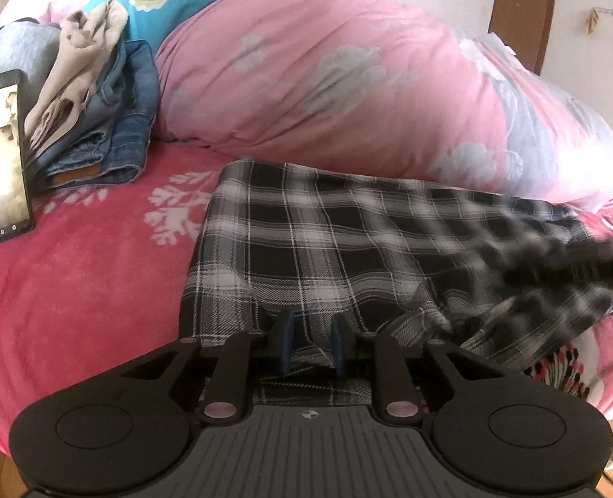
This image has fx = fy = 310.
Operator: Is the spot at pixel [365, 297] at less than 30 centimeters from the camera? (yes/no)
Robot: yes
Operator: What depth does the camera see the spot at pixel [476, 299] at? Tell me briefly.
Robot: About 19.4 centimeters.
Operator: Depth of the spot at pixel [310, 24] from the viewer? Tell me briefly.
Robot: The depth is 28.2 centimeters.
